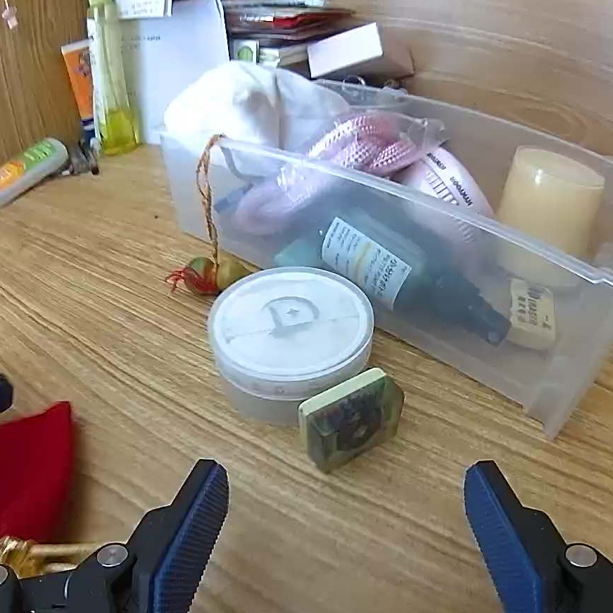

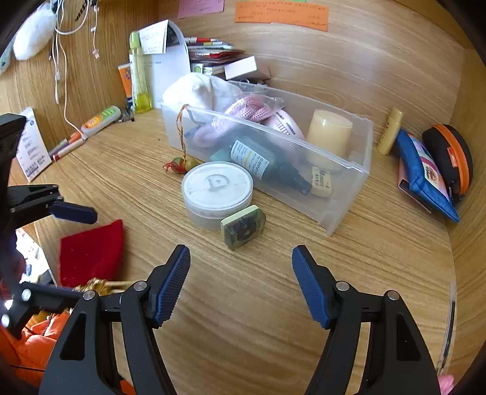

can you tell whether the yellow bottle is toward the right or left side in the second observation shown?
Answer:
left
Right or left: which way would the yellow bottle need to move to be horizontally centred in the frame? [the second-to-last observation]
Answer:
right
